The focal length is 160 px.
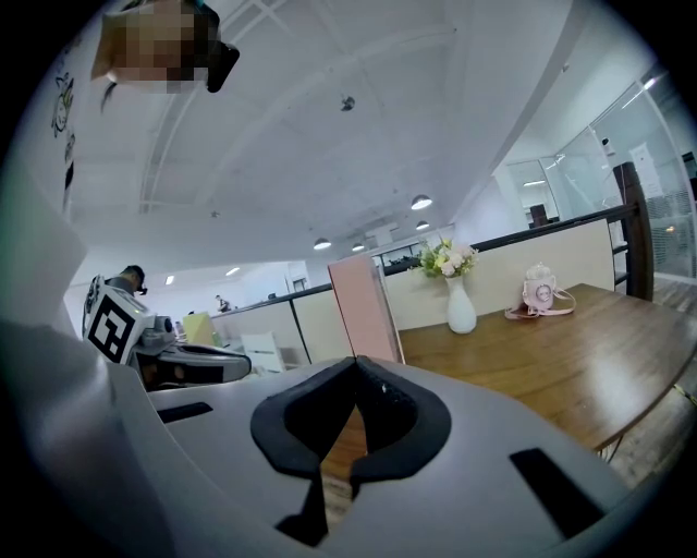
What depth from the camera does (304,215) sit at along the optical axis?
4595 millimetres

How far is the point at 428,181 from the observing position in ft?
13.228

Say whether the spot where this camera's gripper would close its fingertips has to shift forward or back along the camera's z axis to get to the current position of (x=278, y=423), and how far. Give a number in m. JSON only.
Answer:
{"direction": "back", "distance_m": 0.063}

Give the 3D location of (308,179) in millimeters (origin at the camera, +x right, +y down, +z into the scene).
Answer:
(-1063, -2192, 3271)

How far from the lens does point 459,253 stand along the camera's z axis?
1.454 ft

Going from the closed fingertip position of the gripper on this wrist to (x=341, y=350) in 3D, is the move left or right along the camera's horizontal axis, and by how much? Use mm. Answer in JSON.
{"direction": "left", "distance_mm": 75}

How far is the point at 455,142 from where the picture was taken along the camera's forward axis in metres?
2.437

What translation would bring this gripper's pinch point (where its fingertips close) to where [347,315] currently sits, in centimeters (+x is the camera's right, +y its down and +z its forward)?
(-0.6, 0.4, 13.4)

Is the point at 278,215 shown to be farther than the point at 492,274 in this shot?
Yes

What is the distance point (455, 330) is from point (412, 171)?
4345mm

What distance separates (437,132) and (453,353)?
3.955 meters

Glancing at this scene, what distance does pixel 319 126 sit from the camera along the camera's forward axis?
2108 mm

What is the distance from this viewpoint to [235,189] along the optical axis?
2704 mm

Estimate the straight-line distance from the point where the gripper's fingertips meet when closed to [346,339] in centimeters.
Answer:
77.1

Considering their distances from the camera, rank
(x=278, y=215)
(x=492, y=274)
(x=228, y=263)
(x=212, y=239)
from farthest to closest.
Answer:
(x=278, y=215)
(x=228, y=263)
(x=212, y=239)
(x=492, y=274)

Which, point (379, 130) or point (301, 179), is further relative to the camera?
point (301, 179)

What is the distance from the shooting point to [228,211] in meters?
3.036

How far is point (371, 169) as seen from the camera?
11.184ft

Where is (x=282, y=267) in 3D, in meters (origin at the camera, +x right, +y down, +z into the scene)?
(-2.656, -0.360, 5.609)

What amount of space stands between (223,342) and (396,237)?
248.28 inches

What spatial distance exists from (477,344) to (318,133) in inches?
133.07

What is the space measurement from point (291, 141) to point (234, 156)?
1.010m

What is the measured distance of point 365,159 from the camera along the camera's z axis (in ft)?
10.133

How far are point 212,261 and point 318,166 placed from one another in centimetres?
309.9

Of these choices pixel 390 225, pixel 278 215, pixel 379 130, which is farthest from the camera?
pixel 390 225

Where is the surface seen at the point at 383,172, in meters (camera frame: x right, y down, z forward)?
(0.668, -2.554, 3.581)
